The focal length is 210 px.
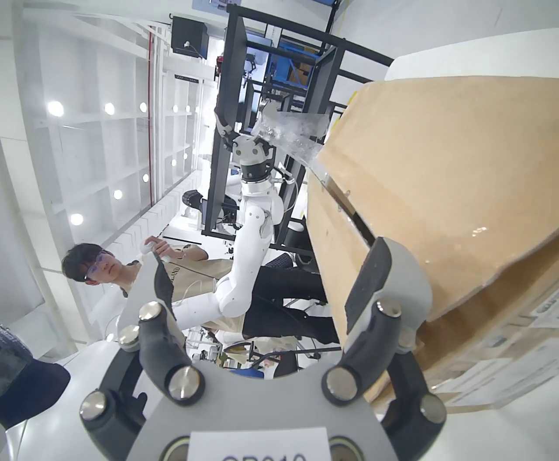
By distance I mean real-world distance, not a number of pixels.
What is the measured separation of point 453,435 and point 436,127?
340 millimetres

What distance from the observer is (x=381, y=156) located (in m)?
0.20

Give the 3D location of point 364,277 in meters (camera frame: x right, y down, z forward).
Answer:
(0.038, 0.019, 0.091)

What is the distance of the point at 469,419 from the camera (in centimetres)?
22.0

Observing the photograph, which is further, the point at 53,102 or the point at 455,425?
the point at 53,102

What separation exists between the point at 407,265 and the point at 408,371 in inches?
1.47

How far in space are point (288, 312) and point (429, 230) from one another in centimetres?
99.5

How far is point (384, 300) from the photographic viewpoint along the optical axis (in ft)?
0.24

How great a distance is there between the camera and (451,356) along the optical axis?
0.372 feet

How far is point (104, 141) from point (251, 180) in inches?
176.15

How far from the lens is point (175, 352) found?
68 millimetres

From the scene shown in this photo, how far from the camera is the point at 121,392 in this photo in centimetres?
6.6

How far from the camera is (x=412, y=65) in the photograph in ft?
1.35

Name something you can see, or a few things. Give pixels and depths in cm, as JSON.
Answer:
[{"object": "box", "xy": [437, 173], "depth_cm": 13.6}]

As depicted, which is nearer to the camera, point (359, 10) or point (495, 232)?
point (495, 232)

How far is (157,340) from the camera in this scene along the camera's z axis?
7.0 centimetres

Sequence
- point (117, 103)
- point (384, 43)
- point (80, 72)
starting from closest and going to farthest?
point (384, 43) → point (80, 72) → point (117, 103)

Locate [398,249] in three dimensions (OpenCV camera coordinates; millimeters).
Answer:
(53, 7, 89)
